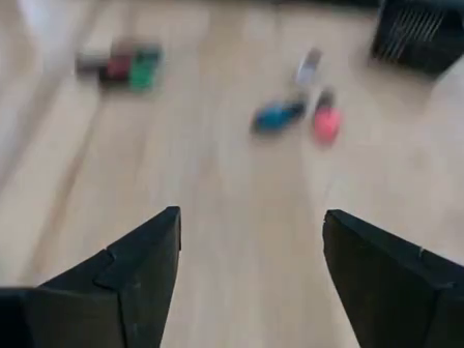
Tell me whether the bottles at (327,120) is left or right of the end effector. Right
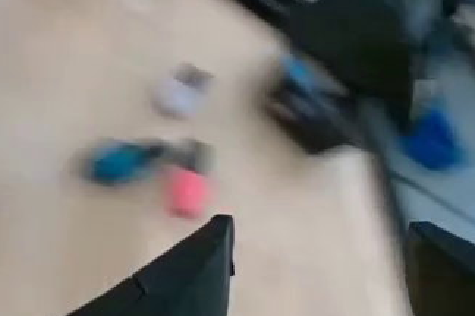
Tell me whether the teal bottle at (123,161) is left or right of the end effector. Left
